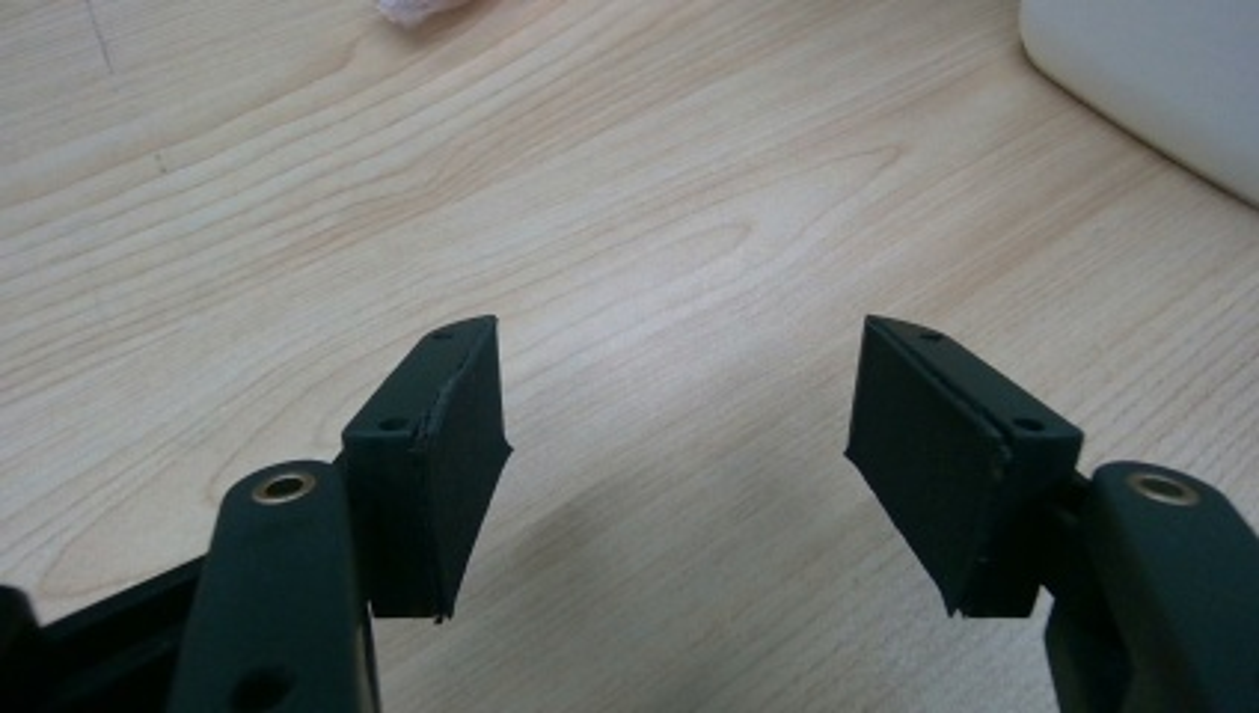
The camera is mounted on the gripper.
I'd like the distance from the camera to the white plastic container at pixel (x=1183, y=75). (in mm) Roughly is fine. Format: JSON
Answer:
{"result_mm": 145}
